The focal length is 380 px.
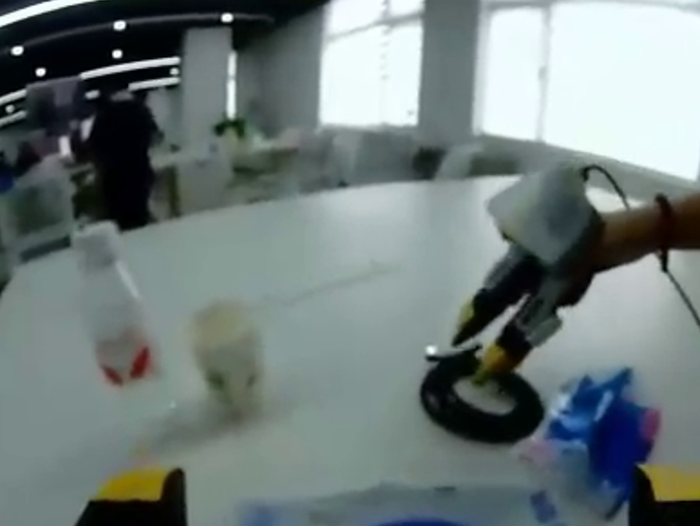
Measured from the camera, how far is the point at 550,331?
0.941ft

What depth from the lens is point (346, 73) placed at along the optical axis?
397.6cm

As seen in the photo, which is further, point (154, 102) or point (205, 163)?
point (154, 102)

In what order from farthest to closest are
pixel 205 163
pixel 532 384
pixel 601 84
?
pixel 205 163
pixel 601 84
pixel 532 384

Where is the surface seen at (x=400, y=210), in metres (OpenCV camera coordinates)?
(0.129, -0.137, 0.990)

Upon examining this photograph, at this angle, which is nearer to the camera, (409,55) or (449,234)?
(449,234)

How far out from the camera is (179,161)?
2.763 meters

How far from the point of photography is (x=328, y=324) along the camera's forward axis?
17.77 inches

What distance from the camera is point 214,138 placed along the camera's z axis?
324.6 cm

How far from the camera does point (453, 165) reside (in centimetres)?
153.9

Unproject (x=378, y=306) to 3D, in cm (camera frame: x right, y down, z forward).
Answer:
(3.7, 5.5, 49.2)

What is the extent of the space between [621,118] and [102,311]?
259.8 centimetres

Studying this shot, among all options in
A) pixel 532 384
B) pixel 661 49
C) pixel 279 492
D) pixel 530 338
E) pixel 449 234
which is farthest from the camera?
pixel 661 49

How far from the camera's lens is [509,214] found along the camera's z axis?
276 millimetres

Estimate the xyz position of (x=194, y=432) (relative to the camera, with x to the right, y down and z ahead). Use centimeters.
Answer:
(-13.6, 13.7, 28.4)

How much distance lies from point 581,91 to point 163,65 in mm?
5765

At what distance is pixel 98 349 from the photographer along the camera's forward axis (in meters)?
0.234

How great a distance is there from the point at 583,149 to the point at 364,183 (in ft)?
4.935

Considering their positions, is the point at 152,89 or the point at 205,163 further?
the point at 152,89

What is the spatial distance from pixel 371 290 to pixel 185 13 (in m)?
5.357

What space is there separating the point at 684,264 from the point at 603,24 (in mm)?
2026

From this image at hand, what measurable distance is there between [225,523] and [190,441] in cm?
8.8

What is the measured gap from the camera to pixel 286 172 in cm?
288.5
